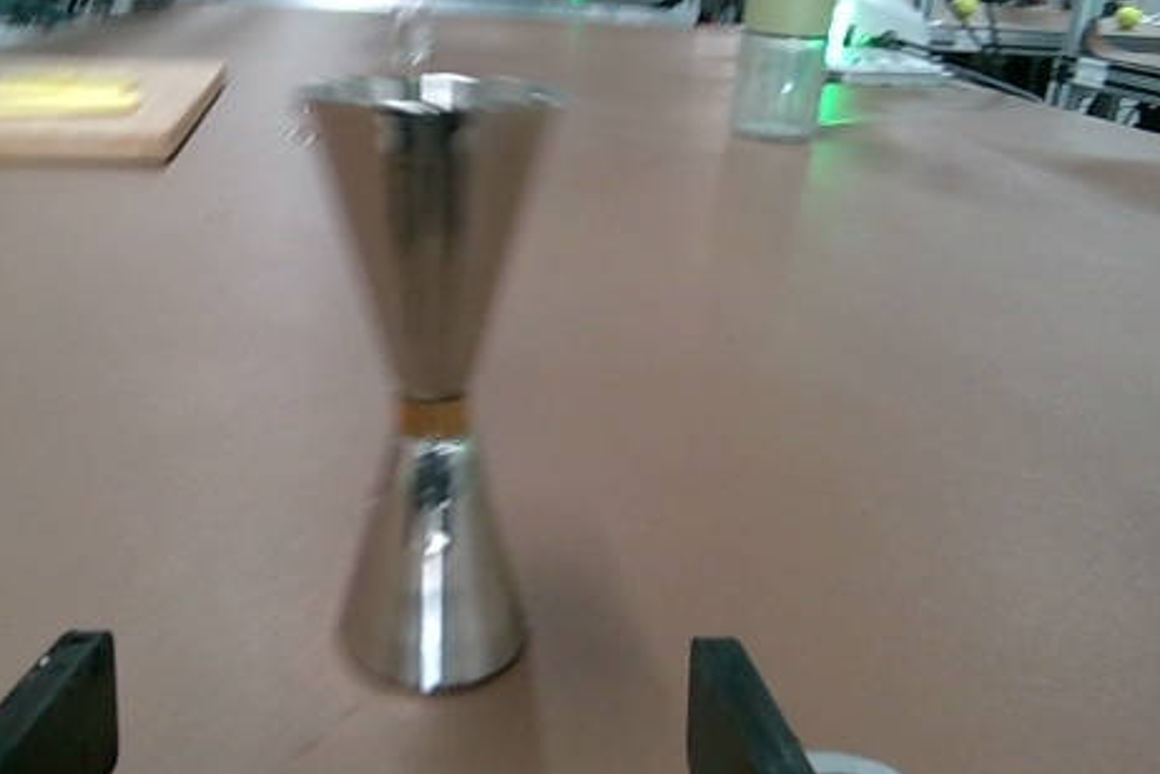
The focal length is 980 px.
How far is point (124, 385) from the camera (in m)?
0.312
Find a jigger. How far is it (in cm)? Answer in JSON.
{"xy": [428, 149], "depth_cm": 16.1}
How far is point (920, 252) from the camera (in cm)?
51.0
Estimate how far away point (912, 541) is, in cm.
25.2
